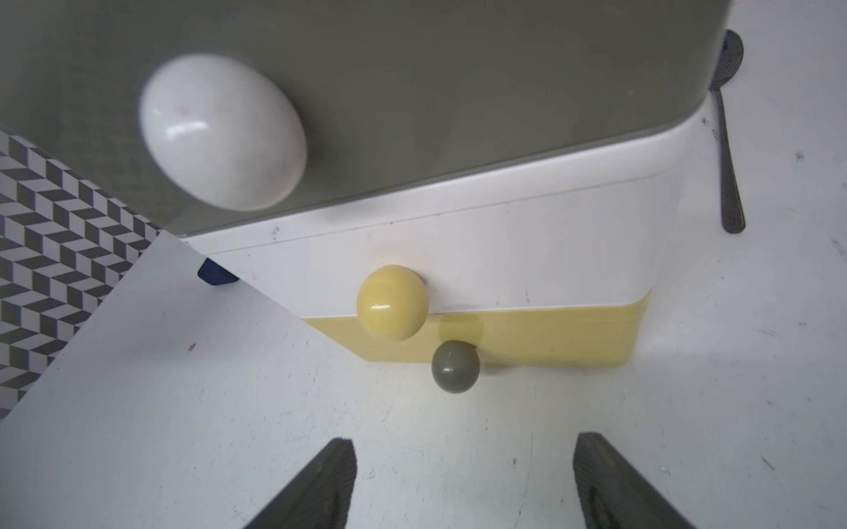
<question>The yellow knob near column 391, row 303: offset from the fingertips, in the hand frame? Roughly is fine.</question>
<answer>3 centimetres to the left; 3 centimetres up; 3 centimetres forward.</answer>
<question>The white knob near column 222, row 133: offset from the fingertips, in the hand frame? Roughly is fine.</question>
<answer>5 centimetres to the left; 9 centimetres up; 0 centimetres forward.</answer>
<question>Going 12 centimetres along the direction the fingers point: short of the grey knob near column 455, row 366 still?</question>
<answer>No.</answer>
